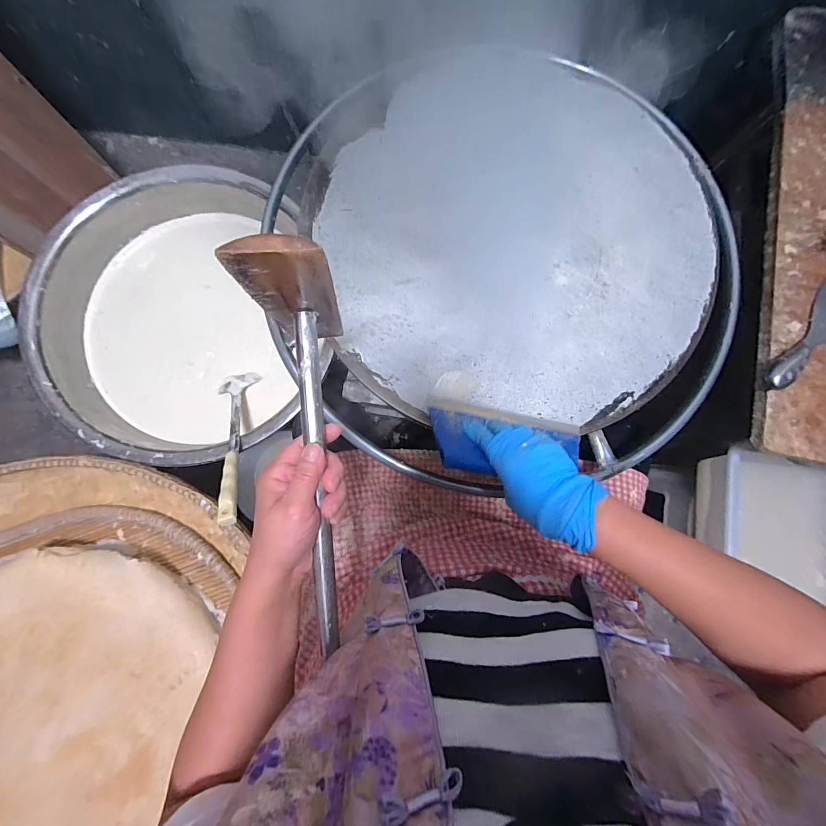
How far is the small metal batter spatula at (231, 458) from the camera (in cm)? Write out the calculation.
Edges: (246, 373), (220, 524)
Physical span ~ 25.8 cm
Span in pixels = sqrt((246 - 220)**2 + (524 - 373)**2) = 153 px
Focal length ~ 370 px
Distance from the camera = focal length * physical span / span in pixels = 370 * 25.8 / 153 = 62.4 cm
